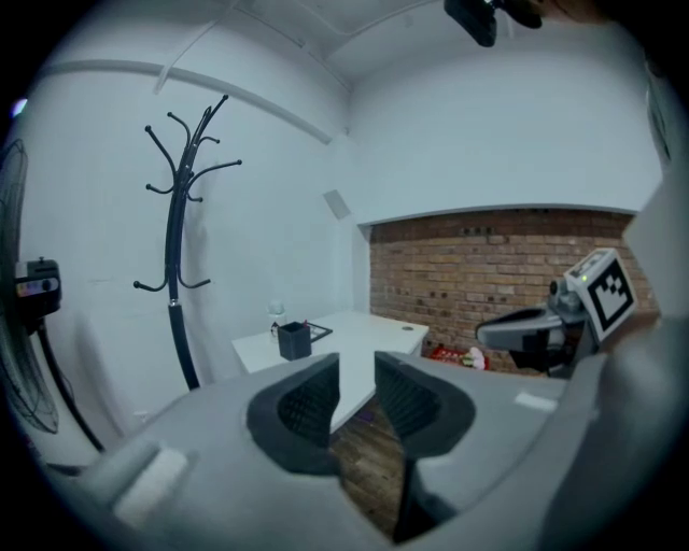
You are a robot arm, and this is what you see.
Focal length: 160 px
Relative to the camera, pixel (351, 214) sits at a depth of 44.8 inches.
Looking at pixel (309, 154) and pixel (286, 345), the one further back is pixel (309, 154).
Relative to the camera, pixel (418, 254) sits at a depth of 40.7 inches.
